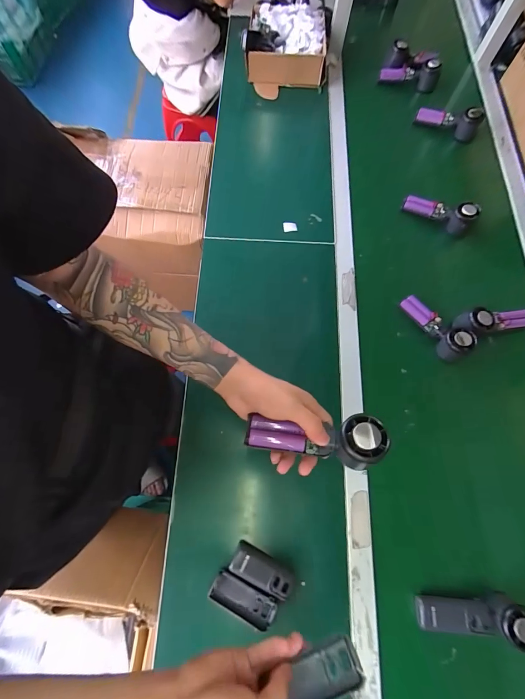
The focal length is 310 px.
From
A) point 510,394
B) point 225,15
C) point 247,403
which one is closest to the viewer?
point 247,403

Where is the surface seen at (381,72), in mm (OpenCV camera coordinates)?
(328, -765, 860)

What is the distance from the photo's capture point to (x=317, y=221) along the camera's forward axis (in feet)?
2.40

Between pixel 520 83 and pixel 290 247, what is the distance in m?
0.78

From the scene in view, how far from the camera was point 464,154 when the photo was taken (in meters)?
0.90

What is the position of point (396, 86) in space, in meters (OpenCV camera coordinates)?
(0.378, -0.743, 0.879)

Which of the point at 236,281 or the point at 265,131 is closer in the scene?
the point at 236,281

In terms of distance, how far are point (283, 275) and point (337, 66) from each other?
25.88 inches

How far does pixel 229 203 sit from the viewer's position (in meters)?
1.08

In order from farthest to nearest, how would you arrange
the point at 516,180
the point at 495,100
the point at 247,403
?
the point at 495,100 > the point at 516,180 > the point at 247,403

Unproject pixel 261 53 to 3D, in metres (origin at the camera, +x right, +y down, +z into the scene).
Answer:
(-0.004, -0.763, 0.803)

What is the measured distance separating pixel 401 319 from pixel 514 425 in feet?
0.96

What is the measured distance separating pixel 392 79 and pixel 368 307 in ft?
2.27

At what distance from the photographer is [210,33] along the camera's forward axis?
1085mm

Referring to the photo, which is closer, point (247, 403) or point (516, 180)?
point (247, 403)

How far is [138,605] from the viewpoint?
498 mm

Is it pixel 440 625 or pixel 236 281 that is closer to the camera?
pixel 440 625

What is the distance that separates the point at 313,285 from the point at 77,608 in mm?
785

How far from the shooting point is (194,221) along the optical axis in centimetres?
95.7

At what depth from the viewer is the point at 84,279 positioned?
33.1 cm

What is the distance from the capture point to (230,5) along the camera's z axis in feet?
3.09

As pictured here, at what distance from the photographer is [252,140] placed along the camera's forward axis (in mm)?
951

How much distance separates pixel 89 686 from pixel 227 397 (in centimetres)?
28.9
